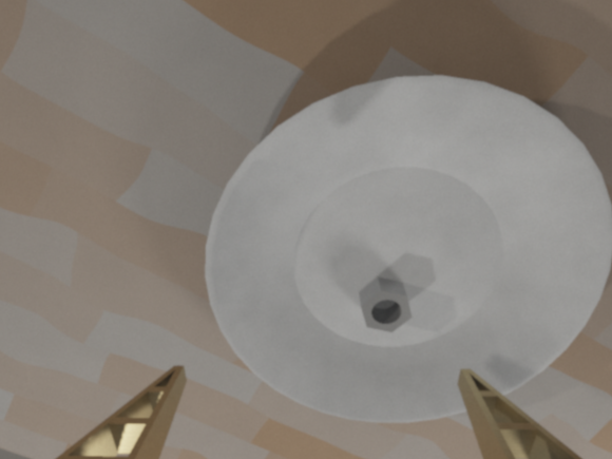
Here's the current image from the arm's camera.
Question: What distance separates point (283, 265) from the camera? Answer in centimeters. Roughly is fine.
Answer: ~21 cm

Question: Is the nut at pixel (386, 314) farther from the camera than point (516, 101), or is it the other way around?
Answer: The nut at pixel (386, 314)

Question: I need to know which of point (268, 171) and point (333, 291) is farther from the camera.
Answer: Point (333, 291)

Question: Estimate the extra distance from the camera to the plate at pixel (421, 220) compared with point (278, 151). Answer in centimeters. Roughly is fine.
Answer: ~3 cm

Question: closer one? point (542, 40) / point (555, 425)
Answer: Point (542, 40)

